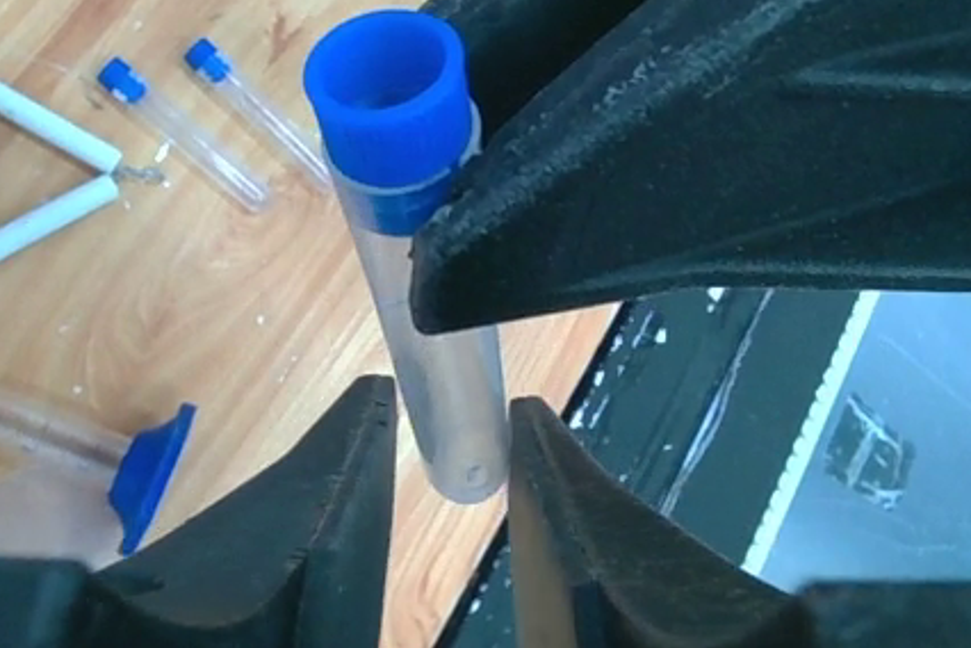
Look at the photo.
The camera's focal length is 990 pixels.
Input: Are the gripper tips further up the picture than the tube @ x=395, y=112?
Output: No.
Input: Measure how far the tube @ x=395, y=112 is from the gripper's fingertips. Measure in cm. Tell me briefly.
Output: Estimated at 8.2 centimetres.
